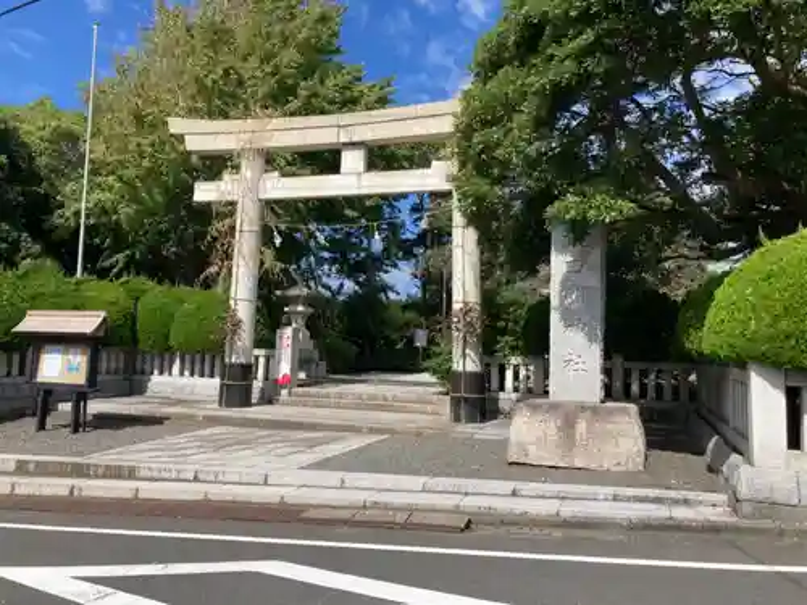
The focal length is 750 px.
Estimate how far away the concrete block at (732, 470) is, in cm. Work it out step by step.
Edge pixels: (739, 454), (725, 481)
Physical span: about 32.5 cm
Span in pixels = sqrt((739 - 725)^2 + (481 - 454)^2) = 30 px
Depth = focal length * physical span / span in pixels = 750 * 32.5 / 30 = 812.5 cm
